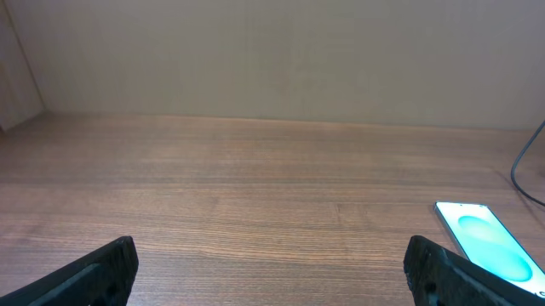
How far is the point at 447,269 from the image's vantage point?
0.07 meters

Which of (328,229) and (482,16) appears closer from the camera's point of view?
(328,229)

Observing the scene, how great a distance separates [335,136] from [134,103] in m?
0.46

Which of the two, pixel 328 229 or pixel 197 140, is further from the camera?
pixel 197 140

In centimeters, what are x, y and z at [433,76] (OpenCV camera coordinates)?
(33.7, -16.4, 57.6)

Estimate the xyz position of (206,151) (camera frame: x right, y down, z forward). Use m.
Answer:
(-0.121, -0.004, 0.501)

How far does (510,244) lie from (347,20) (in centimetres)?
44.1

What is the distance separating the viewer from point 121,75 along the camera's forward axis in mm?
605

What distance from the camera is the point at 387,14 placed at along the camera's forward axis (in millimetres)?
521

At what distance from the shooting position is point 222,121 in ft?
2.02

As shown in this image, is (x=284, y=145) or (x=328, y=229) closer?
(x=328, y=229)

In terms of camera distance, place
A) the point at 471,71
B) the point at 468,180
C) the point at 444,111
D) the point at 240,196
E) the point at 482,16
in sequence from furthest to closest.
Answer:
the point at 444,111
the point at 471,71
the point at 482,16
the point at 468,180
the point at 240,196

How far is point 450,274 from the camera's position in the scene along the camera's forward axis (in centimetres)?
7.3

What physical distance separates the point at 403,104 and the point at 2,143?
80.3cm

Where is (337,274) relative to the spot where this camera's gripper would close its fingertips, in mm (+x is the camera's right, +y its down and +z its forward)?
(68, 92, 192)

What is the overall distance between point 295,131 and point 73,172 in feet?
1.32

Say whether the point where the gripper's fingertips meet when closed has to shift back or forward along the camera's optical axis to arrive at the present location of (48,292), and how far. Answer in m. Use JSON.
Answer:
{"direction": "back", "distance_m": 0.037}

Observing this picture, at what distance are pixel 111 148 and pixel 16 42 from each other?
34.1cm

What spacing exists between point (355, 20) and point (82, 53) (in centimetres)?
57.2

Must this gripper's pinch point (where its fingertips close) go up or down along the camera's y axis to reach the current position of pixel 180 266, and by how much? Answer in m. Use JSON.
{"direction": "down", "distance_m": 0.085}

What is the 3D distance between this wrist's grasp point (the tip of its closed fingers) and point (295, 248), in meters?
0.23

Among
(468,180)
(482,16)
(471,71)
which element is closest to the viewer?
(468,180)

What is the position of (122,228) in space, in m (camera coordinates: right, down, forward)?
(-0.184, 0.091, 0.333)

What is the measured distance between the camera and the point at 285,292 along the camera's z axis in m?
0.27

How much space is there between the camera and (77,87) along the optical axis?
62.3cm

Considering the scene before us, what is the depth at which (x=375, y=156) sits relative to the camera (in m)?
0.50

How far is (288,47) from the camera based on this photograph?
1.839 ft
